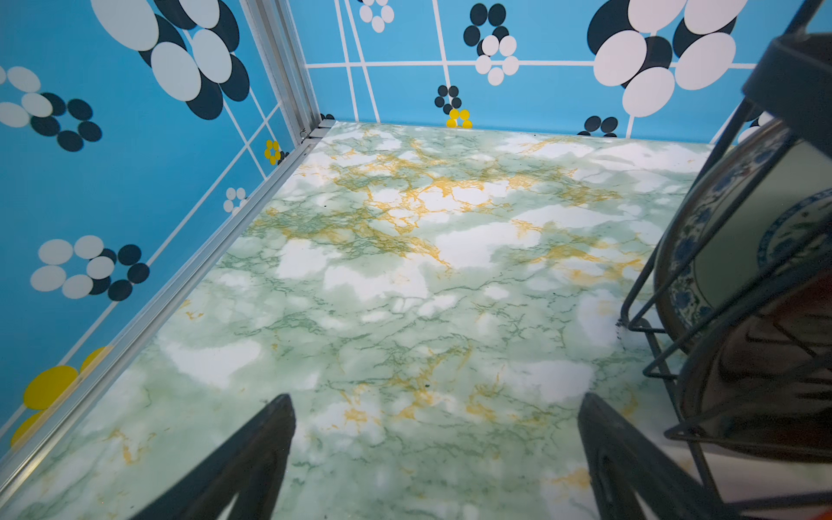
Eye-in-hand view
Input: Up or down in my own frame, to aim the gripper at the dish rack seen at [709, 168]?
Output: up
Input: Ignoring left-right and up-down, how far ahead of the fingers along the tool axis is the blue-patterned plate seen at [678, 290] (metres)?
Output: roughly 0.067 metres
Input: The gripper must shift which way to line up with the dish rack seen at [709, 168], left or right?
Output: right
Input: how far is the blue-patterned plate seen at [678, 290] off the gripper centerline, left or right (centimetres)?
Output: 13.4 centimetres right
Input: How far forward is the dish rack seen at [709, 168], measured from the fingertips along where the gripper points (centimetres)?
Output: roughly 7.7 centimetres
